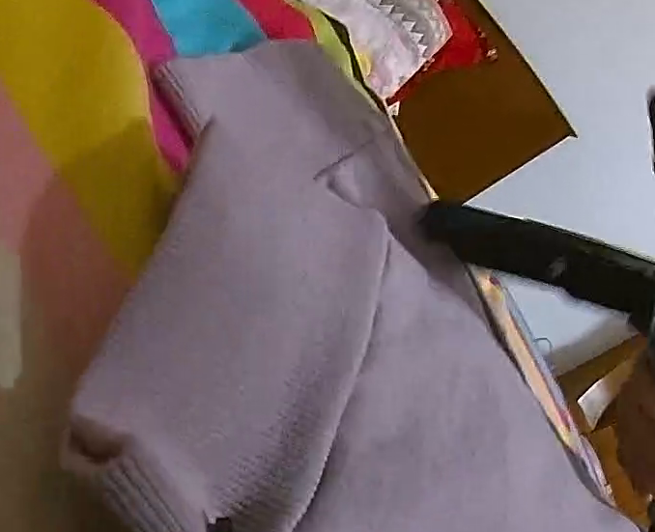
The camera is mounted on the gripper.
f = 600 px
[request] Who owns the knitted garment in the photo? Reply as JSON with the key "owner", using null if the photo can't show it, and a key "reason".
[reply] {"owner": null, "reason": "The photo can't show who owns the garment."}
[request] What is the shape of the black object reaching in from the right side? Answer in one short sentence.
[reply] It is long and narrow, like a bar.
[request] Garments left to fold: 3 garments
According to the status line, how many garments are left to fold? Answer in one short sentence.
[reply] There are 3 garments left to fold.
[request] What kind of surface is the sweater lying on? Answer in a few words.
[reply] A multicoloured fabric cover
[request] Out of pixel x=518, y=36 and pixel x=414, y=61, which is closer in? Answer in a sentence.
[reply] Looking at pixel x=518, y=36 and pixel x=414, y=61, the camera sits closer to pixel x=414, y=61.
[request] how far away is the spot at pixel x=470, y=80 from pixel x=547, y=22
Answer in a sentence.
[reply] The estimated distance from the spot at pixel x=470, y=80 to pixel x=547, y=22 is 0.3 m.
